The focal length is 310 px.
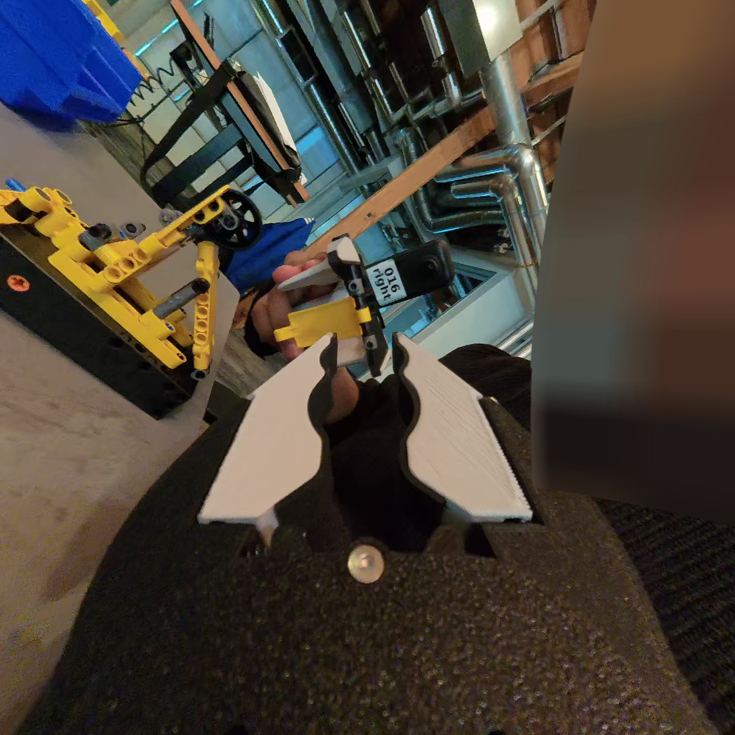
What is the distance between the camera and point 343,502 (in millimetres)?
253

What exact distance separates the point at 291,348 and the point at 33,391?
15.0 cm

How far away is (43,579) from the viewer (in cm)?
9.4

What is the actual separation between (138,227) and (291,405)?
0.154m

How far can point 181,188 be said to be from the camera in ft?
4.492

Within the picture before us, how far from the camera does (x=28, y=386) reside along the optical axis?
0.421 feet

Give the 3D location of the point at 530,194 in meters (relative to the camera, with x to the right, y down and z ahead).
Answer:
(1.190, -1.266, 2.253)

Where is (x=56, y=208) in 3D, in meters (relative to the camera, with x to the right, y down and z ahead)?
(-0.146, -0.075, 0.145)

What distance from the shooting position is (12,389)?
0.400 ft

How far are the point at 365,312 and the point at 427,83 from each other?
174.34 inches

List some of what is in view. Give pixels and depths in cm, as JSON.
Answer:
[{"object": "part-built yellow model", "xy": [119, 278], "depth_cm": 14.3}, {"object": "black block", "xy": [79, 338], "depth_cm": 14.9}]

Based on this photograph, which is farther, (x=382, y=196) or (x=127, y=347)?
(x=382, y=196)

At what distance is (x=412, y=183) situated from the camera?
267.4cm

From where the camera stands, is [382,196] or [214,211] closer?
[214,211]

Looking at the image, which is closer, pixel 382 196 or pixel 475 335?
pixel 382 196

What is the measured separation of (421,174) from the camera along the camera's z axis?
2.660 meters

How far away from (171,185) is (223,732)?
1.781 meters

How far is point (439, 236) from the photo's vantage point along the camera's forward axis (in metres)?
4.410
